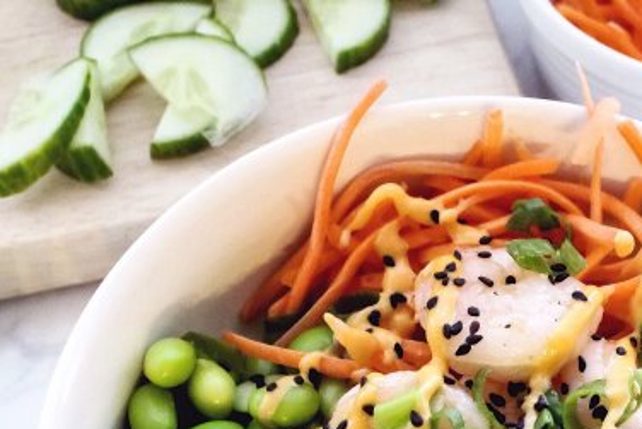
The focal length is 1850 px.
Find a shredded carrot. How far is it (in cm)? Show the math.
Pixel: (328, 193)
Endpoints: (291, 308), (376, 82)
Size in pixels = sqrt((376 - 291)^2 + (308 - 82)^2) = 241 px
True size ≈ 5.2 cm
Distance = focal length * true size / size in pixels = 1850 * 5.2 / 241 = 39.9 cm
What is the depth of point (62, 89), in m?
0.460
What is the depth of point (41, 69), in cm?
48.6
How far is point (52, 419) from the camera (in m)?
0.363
